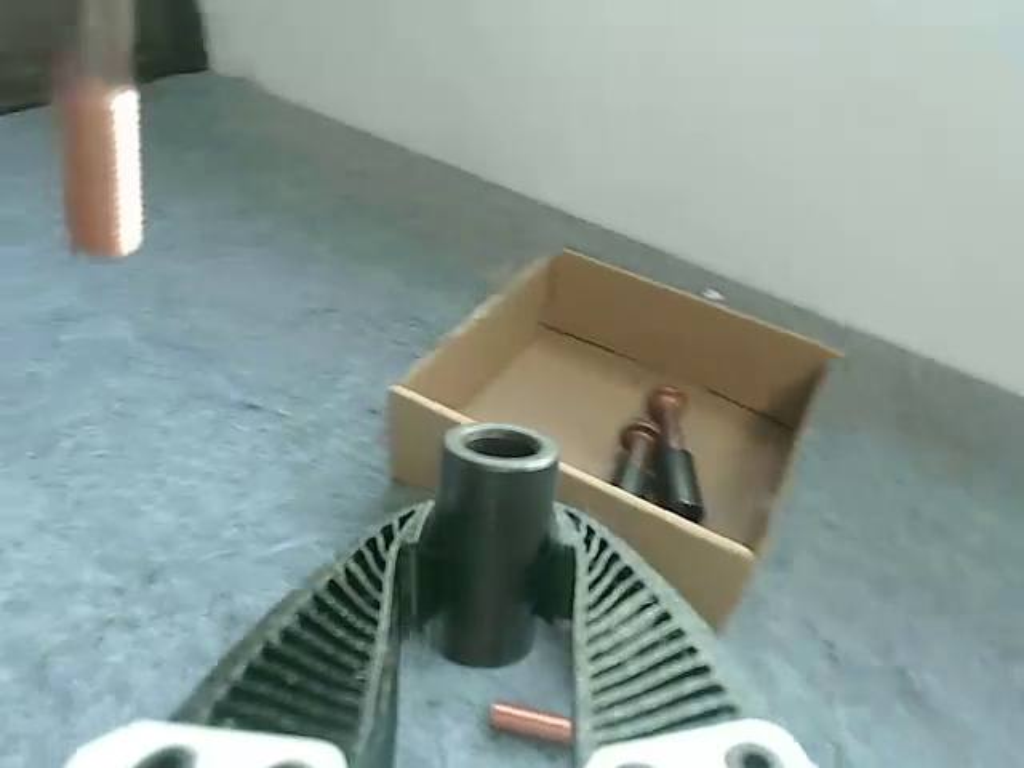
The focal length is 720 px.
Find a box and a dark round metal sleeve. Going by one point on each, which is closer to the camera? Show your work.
Box: at (564, 352), depth ≈ 40.5 cm
Dark round metal sleeve: at (492, 512), depth ≈ 10.3 cm
Depths: 10.3 < 40.5
Answer: dark round metal sleeve
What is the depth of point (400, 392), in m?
0.288
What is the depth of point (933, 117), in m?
0.387
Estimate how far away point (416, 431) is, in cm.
29.5
